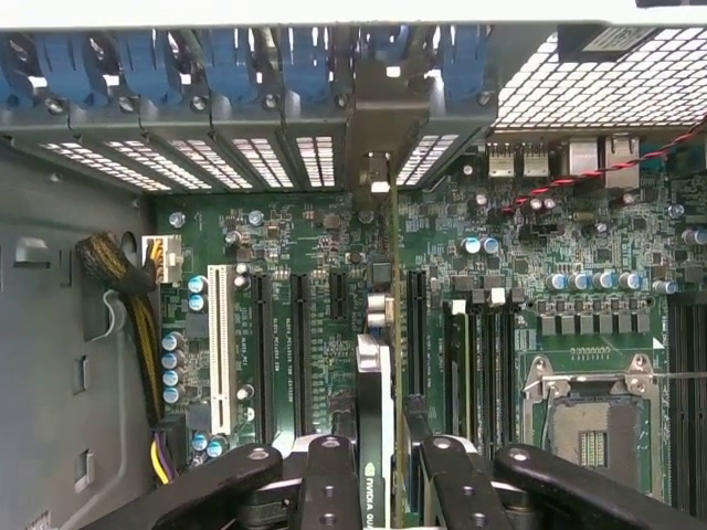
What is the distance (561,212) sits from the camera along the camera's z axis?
9.19 inches

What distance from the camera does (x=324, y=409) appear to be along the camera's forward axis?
230mm

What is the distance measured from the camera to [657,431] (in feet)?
0.77

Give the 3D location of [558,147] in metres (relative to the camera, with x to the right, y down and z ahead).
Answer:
(0.104, -0.062, 0.218)

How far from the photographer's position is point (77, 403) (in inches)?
6.64

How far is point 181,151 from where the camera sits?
14.8cm

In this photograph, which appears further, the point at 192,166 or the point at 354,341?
the point at 354,341

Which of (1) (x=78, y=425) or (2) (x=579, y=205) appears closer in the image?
(1) (x=78, y=425)

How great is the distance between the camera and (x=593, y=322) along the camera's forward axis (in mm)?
232

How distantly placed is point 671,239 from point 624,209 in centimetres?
3.1

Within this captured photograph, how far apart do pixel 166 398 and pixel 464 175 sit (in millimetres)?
193

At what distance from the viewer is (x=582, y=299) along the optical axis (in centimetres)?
23.4

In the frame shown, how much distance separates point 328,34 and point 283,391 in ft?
0.57

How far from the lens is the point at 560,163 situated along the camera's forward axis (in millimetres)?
217

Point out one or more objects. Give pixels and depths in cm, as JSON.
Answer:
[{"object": "green motherboard", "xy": [552, 253], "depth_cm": 23.4}, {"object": "gpu", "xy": [376, 443], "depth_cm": 13.1}]

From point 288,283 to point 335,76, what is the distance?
128 mm

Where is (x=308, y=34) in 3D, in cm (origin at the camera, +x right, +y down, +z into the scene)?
(-1.1, -5.8, 10.5)

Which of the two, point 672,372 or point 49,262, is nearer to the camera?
point 49,262
